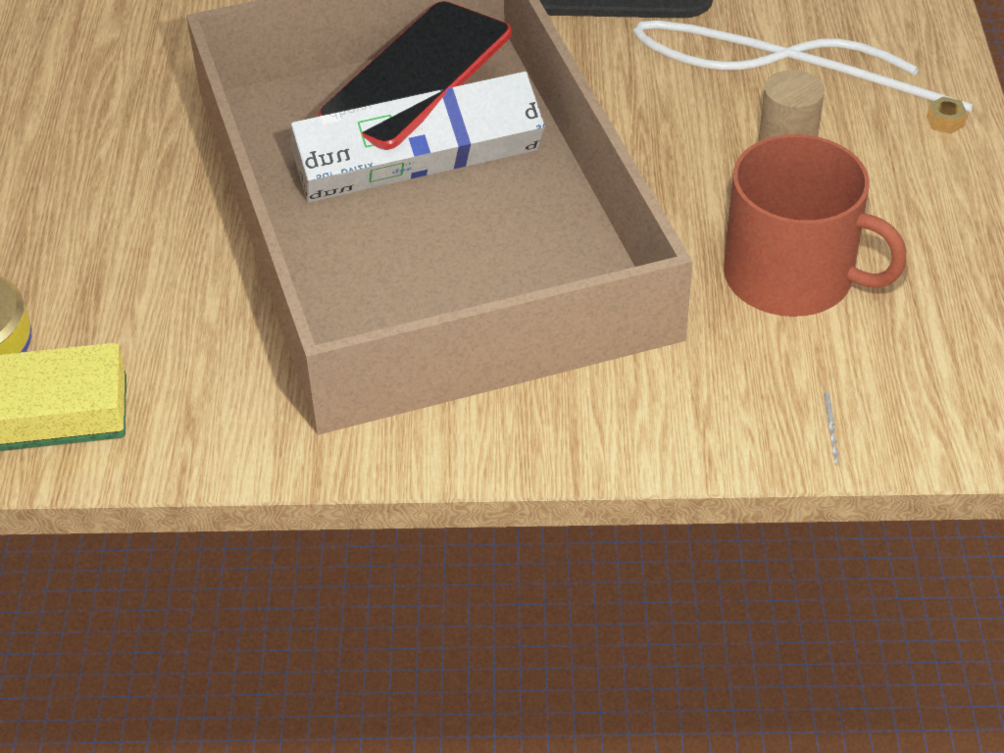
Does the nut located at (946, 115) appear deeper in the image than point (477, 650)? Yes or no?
No.
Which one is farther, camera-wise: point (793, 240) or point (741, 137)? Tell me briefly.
Point (741, 137).
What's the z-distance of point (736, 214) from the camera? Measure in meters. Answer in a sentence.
The camera is 1.20 meters from point (736, 214).
